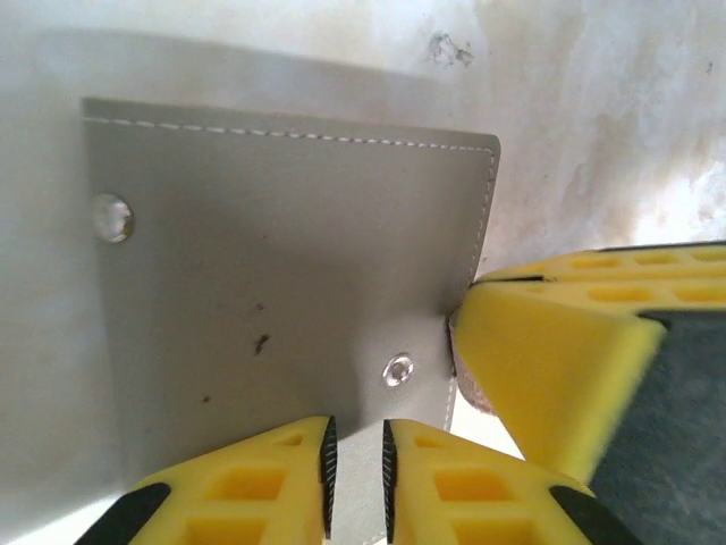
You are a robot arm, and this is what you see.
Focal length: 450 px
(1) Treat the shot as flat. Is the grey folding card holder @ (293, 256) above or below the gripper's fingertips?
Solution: above
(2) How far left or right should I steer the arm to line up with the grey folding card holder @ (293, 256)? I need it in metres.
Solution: left by 0.011
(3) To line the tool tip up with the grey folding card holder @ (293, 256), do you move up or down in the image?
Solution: up
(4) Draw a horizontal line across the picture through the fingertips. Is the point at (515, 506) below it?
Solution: yes
